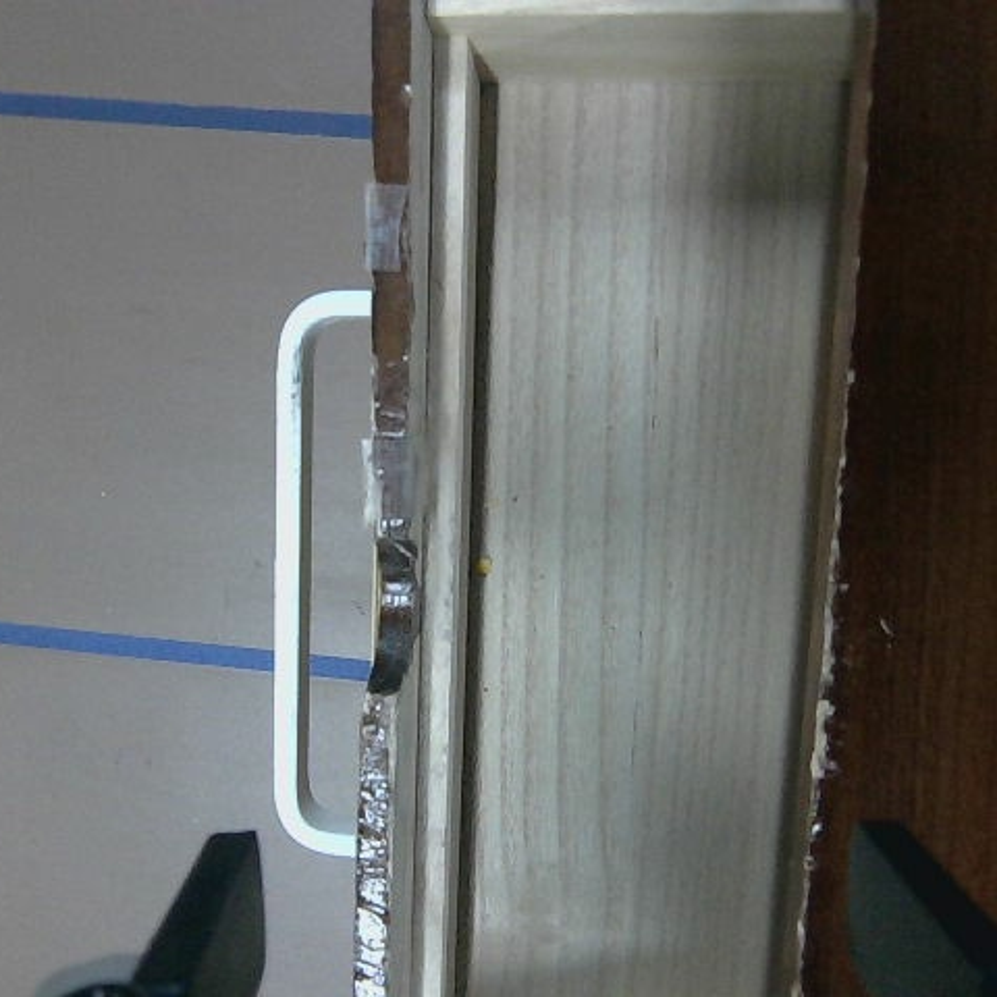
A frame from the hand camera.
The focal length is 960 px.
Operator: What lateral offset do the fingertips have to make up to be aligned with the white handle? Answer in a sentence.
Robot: Taken left-right from the claw, the white handle is located 2.3 in left.
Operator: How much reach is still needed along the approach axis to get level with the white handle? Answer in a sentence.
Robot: To be level with the white handle, the gripper must still advance 4.9 in.
